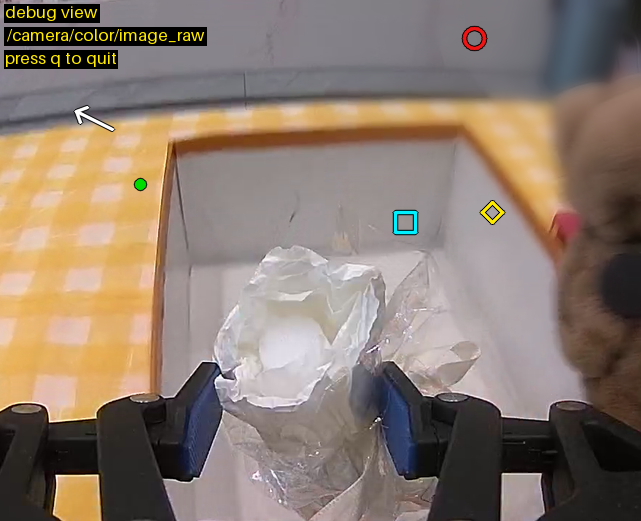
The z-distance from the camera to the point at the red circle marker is 172.3 cm.
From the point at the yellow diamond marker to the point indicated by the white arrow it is 152.4 cm.
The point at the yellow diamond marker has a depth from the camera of 35.0 cm.
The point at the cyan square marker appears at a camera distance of 41.9 cm.
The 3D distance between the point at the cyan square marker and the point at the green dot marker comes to 26.2 cm.
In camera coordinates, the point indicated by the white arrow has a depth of 152.7 cm.
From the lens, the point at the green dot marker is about 51.1 cm away.
